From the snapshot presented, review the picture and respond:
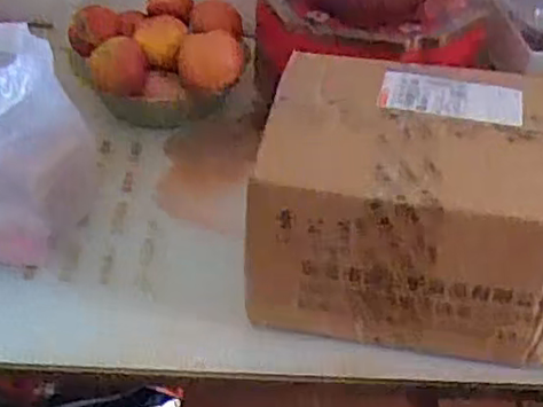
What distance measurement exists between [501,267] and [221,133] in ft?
1.471

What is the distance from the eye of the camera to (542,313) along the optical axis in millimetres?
642

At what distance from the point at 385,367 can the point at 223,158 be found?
376mm

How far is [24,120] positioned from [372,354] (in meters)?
0.389

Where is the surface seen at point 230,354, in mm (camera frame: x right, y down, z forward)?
(-37, 137, 693)

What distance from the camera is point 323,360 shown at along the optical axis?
693mm

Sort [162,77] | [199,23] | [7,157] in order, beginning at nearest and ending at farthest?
1. [7,157]
2. [162,77]
3. [199,23]

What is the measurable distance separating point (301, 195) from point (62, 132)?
279 mm

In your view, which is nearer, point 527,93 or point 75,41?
point 527,93

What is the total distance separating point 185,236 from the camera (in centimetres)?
84.3

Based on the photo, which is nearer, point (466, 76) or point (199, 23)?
point (466, 76)

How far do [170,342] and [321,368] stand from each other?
0.455 feet

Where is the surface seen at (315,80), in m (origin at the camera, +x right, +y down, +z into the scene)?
(0.041, -0.115, 0.741)

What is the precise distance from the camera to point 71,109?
0.770 meters

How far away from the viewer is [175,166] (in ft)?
3.080

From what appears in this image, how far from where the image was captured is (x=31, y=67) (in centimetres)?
71.1

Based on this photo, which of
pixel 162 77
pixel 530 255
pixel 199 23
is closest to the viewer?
pixel 530 255

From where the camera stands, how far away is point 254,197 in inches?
25.05

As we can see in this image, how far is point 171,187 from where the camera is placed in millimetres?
905

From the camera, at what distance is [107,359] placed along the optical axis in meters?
0.687

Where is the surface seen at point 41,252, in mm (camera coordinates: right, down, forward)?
(-230, 49, 767)

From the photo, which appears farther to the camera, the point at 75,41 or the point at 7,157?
the point at 75,41

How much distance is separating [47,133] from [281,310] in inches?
11.33
